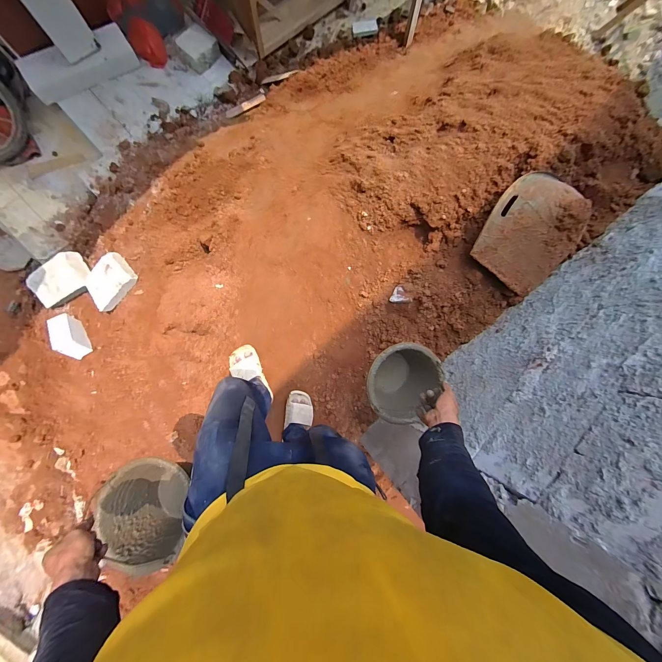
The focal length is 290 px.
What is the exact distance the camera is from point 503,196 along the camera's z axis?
1.076 m

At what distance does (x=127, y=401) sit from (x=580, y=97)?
2653 millimetres

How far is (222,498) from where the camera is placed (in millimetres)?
503

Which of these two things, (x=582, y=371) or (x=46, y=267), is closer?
(x=582, y=371)

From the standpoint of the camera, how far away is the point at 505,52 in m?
1.762

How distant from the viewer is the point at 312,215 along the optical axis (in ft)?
4.282

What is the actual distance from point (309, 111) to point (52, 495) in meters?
2.885

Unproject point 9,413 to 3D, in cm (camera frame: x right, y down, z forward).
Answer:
(-205.7, 52.6, 183.2)

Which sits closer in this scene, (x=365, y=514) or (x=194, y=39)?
(x=365, y=514)

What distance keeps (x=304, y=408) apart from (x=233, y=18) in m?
2.514

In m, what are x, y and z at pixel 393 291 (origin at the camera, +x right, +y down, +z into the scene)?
(0.288, -0.179, 1.316)

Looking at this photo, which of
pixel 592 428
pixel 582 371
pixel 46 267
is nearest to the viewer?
pixel 592 428

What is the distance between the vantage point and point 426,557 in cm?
22.3

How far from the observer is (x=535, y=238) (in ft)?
3.567

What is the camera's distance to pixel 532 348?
94.5cm

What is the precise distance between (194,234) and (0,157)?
61.71 inches

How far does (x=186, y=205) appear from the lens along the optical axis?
1483 millimetres

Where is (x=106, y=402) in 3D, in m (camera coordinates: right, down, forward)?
(-1.340, 0.430, 1.712)

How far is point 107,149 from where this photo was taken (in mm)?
1862

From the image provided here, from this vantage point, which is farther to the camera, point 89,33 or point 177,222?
point 89,33

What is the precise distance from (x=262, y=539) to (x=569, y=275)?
1410 millimetres

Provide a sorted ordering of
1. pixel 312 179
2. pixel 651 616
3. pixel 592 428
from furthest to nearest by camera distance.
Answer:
pixel 312 179 > pixel 592 428 > pixel 651 616

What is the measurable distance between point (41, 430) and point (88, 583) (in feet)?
6.827
